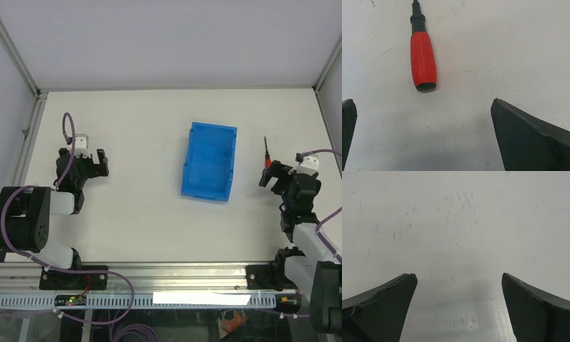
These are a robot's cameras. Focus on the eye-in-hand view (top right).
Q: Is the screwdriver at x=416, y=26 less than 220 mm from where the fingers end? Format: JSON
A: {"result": true}
